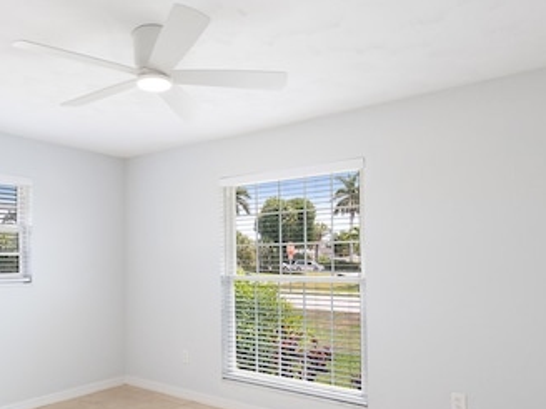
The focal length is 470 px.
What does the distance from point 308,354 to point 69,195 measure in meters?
2.64

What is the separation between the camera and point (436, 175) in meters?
3.28

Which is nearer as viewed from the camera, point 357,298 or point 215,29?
point 215,29

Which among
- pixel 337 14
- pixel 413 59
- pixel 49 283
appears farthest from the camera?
pixel 49 283

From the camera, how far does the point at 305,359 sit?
12.3ft

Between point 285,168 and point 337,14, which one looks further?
point 285,168

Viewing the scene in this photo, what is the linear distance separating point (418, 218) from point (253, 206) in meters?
1.42

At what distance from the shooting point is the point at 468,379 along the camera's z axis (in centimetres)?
303

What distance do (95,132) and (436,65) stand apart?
8.54 feet

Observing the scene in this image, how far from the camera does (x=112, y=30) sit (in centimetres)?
225

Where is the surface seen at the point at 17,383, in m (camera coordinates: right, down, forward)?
(-2.21, 1.54, 3.67)

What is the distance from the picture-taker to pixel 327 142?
373cm

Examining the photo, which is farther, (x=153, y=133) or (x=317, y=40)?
(x=153, y=133)

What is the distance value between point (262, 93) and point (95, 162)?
223 centimetres

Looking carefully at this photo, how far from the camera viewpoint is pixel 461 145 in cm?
322

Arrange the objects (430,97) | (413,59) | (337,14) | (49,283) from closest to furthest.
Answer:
(337,14) → (413,59) → (430,97) → (49,283)

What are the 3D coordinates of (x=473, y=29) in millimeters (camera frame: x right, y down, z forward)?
(930, -819, 2508)

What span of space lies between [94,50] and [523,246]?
2.65 m

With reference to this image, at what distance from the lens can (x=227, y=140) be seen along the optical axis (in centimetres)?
427

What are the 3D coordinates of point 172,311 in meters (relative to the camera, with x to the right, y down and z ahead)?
(-0.99, 1.05, 4.41)

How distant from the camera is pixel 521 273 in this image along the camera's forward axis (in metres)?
2.94

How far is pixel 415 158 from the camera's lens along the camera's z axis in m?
3.37

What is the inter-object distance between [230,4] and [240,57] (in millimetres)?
525
